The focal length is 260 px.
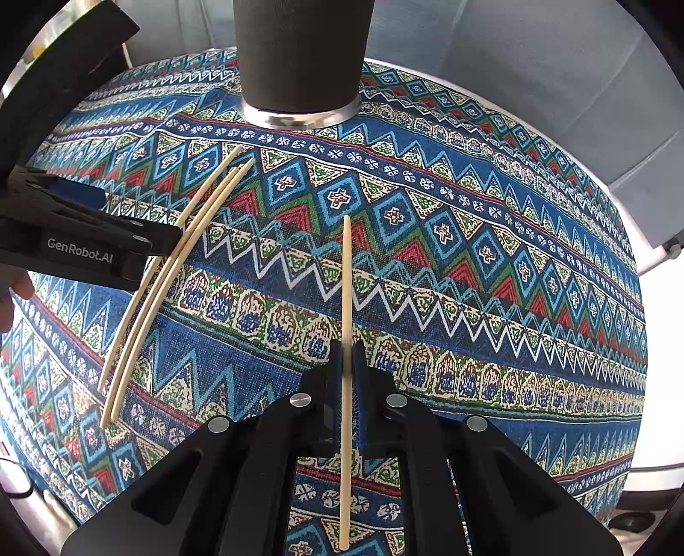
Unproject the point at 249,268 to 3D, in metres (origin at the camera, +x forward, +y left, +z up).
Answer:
(0.140, 0.051, 0.009)

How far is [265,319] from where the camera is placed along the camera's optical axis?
13.2cm

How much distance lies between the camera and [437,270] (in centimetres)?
15.4

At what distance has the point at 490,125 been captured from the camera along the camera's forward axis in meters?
0.233

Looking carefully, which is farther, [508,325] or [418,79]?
[418,79]

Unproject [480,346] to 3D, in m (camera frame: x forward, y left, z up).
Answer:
(0.140, -0.084, -0.037)

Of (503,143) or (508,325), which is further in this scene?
(503,143)

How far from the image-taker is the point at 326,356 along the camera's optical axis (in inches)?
5.10

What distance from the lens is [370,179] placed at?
0.174 metres

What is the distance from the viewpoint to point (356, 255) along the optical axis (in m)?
0.151

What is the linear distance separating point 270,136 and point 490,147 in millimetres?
213

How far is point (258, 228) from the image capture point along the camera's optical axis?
15.1cm

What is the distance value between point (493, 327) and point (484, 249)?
0.184ft

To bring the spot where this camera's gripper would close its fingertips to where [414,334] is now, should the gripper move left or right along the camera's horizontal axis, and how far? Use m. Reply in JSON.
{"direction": "right", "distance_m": 0.039}

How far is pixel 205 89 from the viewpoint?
0.207 m

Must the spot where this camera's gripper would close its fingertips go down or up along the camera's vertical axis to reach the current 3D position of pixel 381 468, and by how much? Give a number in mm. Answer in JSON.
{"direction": "down", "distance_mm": 58}

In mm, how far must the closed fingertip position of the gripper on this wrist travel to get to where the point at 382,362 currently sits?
21

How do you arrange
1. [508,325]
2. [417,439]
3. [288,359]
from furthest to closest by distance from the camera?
[508,325]
[288,359]
[417,439]

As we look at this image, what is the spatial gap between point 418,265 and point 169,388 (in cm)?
16.0

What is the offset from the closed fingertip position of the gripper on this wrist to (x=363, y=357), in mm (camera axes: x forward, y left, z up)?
(-23, -8, 6)

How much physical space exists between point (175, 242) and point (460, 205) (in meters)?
0.197

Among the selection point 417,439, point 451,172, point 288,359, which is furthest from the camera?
point 451,172

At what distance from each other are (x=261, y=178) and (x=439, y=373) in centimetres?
16.6

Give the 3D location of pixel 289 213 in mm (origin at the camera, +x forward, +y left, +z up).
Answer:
(156, 32, 44)

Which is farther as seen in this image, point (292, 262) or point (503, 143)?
point (503, 143)

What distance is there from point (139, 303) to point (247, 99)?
185 mm

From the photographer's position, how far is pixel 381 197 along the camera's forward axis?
0.169 metres
